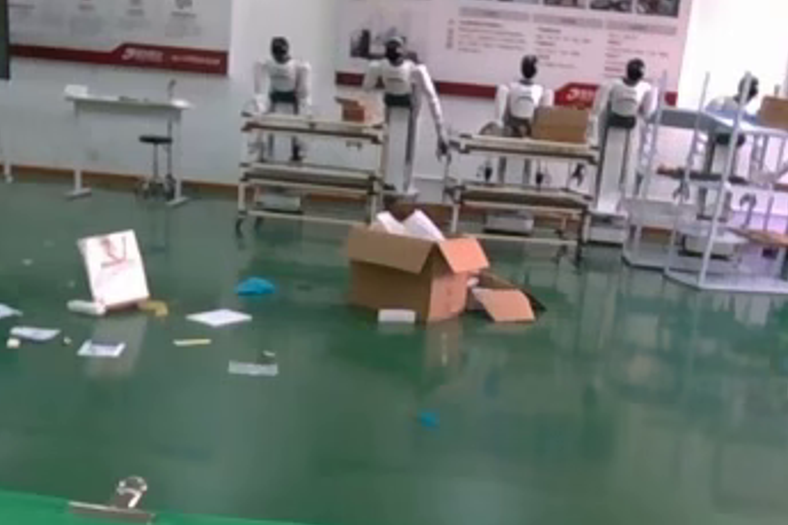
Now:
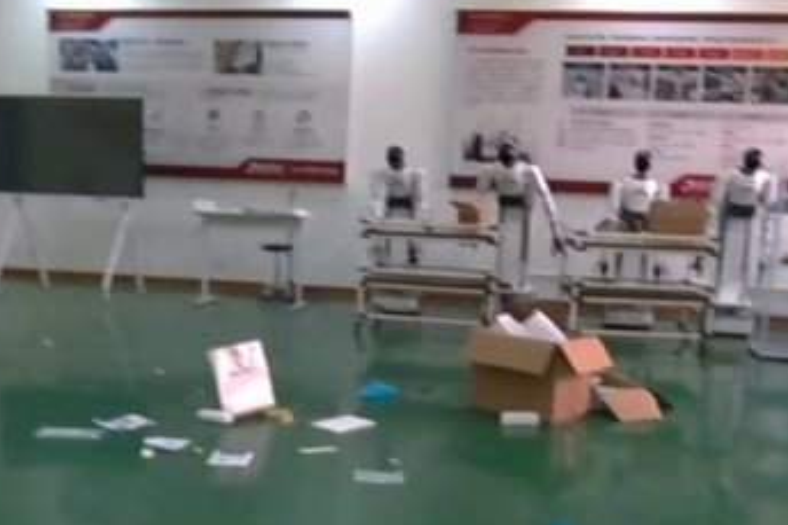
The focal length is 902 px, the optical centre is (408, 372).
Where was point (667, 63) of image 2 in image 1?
out of view
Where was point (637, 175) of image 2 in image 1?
[524, 80]
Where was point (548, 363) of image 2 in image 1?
[425, 261]
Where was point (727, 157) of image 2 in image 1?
[611, 66]
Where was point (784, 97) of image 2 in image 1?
[669, 9]
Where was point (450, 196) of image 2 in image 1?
[335, 92]
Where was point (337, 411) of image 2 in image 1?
[215, 306]
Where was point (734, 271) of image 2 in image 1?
[612, 181]
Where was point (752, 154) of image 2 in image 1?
[634, 65]
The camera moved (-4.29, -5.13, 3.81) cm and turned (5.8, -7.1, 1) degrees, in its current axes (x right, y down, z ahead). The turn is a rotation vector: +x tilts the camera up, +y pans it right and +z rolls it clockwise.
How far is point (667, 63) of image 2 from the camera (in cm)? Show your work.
Match in image 1: out of view, so can't triangulate
Depth ≈ 667.5 cm
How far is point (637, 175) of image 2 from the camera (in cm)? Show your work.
Match in image 1: (524, 80)
Lens distortion: small
With the camera's turn undone = (524, 80) rotated by (-5.8, 7.1, -1) degrees = (631, 170)
Shift in x = 631 − 637 = -6 px, too small to triangulate
Depth ≈ 680.1 cm
